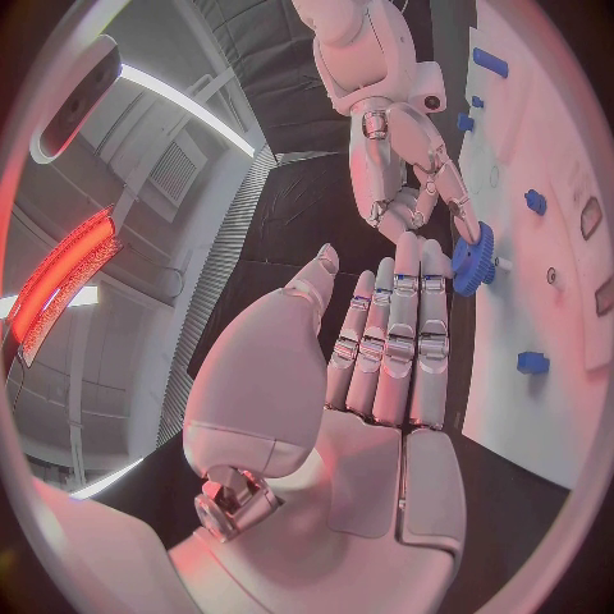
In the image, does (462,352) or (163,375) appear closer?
(462,352)

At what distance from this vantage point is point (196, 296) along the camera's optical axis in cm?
153.4

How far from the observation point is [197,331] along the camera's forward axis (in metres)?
1.386

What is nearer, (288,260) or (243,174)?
(288,260)

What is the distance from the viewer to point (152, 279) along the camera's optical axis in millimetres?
1601

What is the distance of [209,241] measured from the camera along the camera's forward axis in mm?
1654

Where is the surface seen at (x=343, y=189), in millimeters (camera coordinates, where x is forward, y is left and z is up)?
(1037, -229, 623)

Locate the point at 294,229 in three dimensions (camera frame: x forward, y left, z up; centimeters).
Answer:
(111.3, 9.4, 41.7)

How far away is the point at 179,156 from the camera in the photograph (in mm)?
1526

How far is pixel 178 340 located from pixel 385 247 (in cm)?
197.9

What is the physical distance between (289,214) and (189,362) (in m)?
1.289

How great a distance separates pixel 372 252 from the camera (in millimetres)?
847

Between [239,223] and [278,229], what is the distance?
0.564m

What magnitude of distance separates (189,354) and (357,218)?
1644 mm

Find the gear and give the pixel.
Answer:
[470,260]

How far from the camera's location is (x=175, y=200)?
1.673 meters

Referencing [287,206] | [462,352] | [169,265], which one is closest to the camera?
[462,352]

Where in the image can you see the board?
(562,358)

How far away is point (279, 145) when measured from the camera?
3.820 feet
